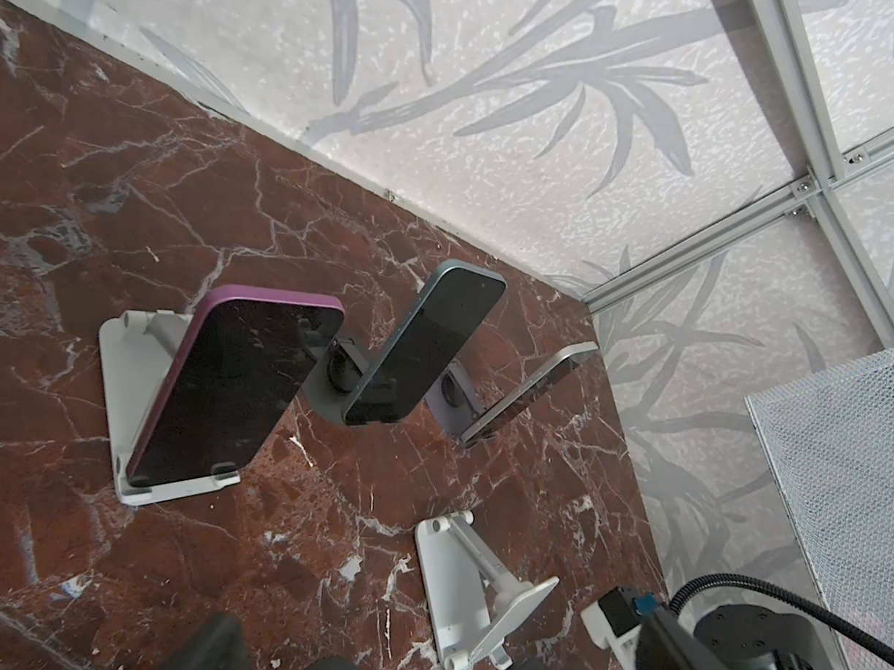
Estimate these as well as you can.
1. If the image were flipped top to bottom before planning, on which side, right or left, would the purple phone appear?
left
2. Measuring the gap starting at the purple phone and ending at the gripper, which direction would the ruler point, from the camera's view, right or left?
right
